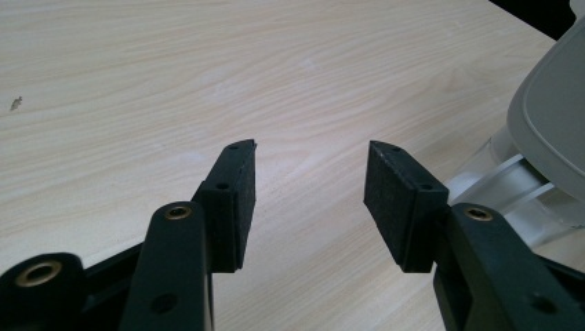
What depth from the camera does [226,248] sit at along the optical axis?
83mm

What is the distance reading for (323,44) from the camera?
0.357 metres

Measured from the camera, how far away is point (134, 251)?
7.1 centimetres

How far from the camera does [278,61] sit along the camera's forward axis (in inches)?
12.73

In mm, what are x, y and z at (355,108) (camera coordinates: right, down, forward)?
(63, -58, 299)

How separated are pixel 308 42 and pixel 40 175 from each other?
28.9cm

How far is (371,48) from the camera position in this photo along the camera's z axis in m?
0.370

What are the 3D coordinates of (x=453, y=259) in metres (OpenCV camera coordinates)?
(0.039, 0.023, 0.072)

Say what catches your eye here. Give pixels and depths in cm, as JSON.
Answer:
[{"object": "grey-white fitting", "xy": [551, 124], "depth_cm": 14.0}]

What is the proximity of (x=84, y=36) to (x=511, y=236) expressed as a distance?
1.220 ft

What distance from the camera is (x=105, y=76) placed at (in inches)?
10.55

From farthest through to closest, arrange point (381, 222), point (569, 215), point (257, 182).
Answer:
point (257, 182)
point (569, 215)
point (381, 222)

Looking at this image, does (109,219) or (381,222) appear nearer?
(381,222)

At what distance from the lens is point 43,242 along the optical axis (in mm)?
180

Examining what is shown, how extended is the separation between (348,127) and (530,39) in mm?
405

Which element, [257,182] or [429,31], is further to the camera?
[429,31]

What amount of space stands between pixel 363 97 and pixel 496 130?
0.148 meters

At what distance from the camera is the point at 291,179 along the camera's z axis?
23.7cm
